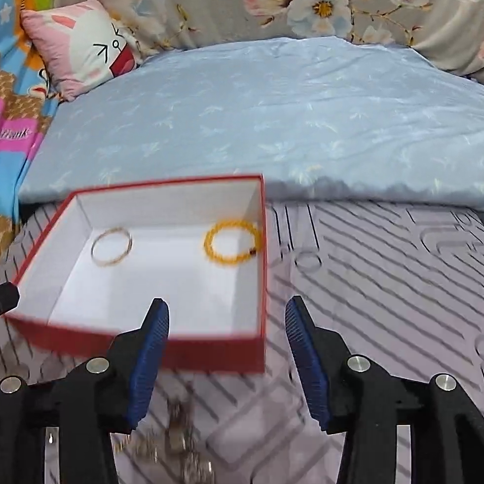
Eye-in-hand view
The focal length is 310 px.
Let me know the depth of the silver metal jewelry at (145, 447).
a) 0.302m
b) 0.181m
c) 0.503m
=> b) 0.181m
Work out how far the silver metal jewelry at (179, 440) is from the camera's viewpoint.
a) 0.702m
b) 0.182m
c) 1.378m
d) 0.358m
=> b) 0.182m
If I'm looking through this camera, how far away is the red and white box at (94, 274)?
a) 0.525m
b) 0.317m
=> b) 0.317m
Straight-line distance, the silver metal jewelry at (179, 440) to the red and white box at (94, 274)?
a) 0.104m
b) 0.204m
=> b) 0.204m
